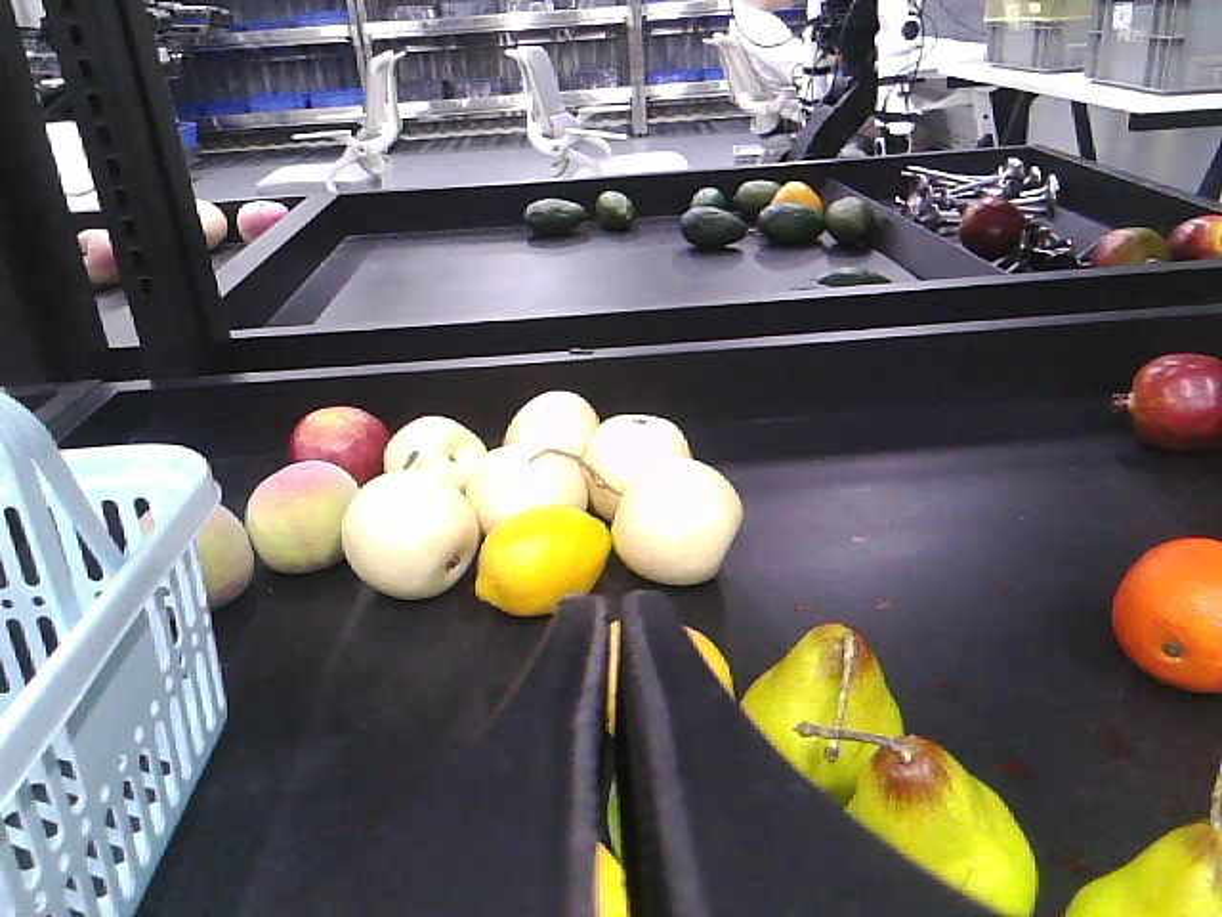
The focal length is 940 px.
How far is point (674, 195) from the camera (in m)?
1.591
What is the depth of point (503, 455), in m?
0.667
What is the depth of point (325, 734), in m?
0.515
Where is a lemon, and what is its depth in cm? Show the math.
Pixel: (545, 554)
Endpoints: (478, 560), (606, 560)
Size in pixels = 606 - 478 = 128 px
Real size ~ 8.0 cm
Depth = focal length * real size / size in pixels = 940 * 8.0 / 128 = 58.8 cm
